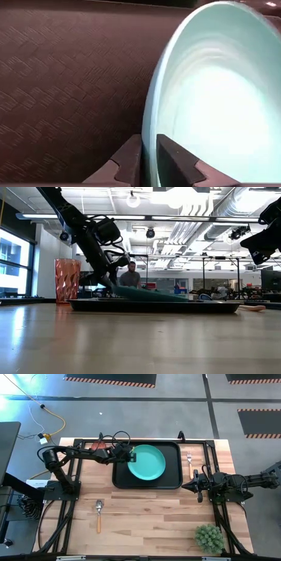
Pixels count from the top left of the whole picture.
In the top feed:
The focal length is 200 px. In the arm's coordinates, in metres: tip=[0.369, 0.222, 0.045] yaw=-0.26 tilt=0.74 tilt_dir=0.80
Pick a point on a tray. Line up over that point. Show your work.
Tray: at (52, 89)
Spot straight below the gripper: (119, 150)
Offset right in the picture: about -0.054 m
Offset up in the picture: about 0.042 m
Picture right, in the arm's axes = (cos(yaw), sin(yaw)) = (cos(-0.26), sin(-0.26)) = (0.966, -0.257)
Picture up, in the arm's axes = (-sin(yaw), cos(yaw)) = (0.257, 0.966)
Move = offset right * picture right + offset up * picture up = -0.054 * (0.966, -0.257) + 0.042 * (0.257, 0.966) = (-0.041, 0.054) m
New position = tip + move = (0.369, 0.222) + (-0.041, 0.054) = (0.328, 0.276) m
Length of the move = sqrt((-0.041)^2 + 0.054^2) = 0.068 m
Already lined up (within 0.02 m)? 0.068 >= 0.02, so no
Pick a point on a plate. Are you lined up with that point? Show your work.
Plate: at (229, 114)
Spot straight below the gripper: (119, 150)
Offset right in the picture: about 0.098 m
Offset up in the picture: about 0.034 m
Picture right, in the arm's axes = (cos(yaw), sin(yaw)) = (cos(-0.26), sin(-0.26)) = (0.966, -0.257)
Picture up, in the arm's axes = (-sin(yaw), cos(yaw)) = (0.257, 0.966)
Move = offset right * picture right + offset up * picture up = 0.098 * (0.966, -0.257) + 0.034 * (0.257, 0.966) = (0.103, 0.008) m
New position = tip + move = (0.369, 0.222) + (0.103, 0.008) = (0.472, 0.230) m
Length of the move = sqrt(0.103^2 + 0.008^2) = 0.103 m
Lined up (within 0.02 m)? 0.103 >= 0.02, so no
